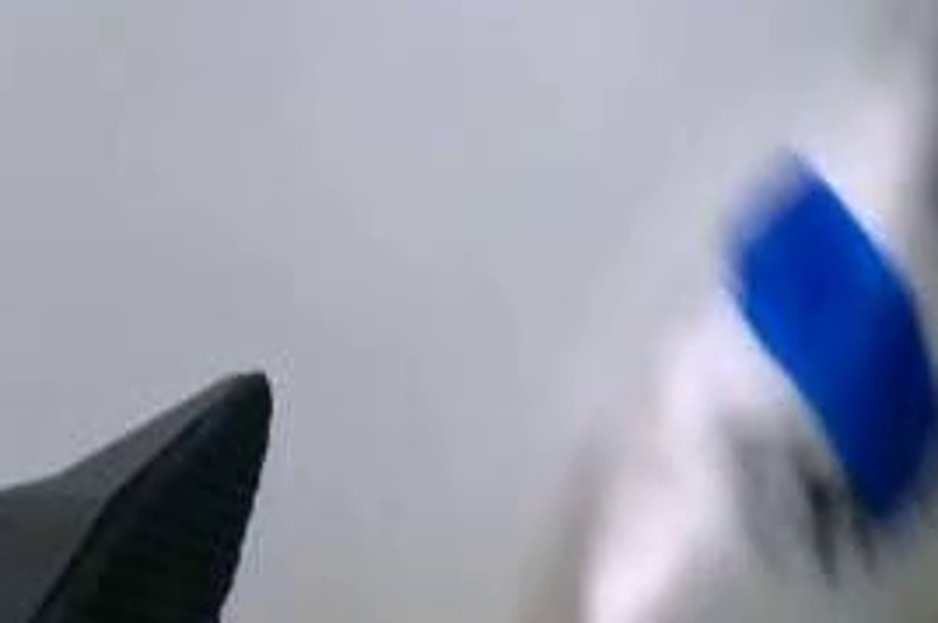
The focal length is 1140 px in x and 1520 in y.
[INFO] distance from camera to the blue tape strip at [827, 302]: 40.0 cm
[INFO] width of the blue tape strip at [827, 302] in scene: 5.1 cm
